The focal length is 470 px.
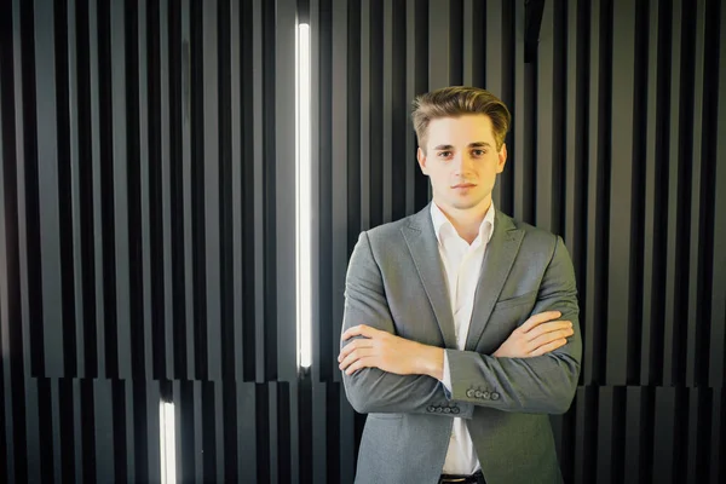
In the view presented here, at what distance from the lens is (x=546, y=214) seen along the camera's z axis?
82.7 inches

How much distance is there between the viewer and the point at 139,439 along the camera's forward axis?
90.3 inches

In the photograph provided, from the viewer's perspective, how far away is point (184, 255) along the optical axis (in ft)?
7.19

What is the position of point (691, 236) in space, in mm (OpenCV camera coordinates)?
(1442, -24, 2080)

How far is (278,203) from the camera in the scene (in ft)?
7.04

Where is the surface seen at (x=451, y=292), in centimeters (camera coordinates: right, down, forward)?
(31, 17, 165)

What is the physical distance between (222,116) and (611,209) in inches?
70.6

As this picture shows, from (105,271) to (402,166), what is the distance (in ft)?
4.82

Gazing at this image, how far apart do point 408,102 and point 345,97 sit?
0.28 meters

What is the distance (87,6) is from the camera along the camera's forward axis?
2.21 meters

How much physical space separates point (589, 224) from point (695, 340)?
2.31 ft

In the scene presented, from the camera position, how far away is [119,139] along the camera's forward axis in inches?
85.8

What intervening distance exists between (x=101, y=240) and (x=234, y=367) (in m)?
0.86

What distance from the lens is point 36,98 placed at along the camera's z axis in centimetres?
222

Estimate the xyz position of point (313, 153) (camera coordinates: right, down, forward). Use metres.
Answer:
(-0.22, -0.40, 2.12)

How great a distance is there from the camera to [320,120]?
2.13m

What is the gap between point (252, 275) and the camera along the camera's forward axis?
2203 millimetres

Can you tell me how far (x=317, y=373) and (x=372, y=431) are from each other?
1.73ft
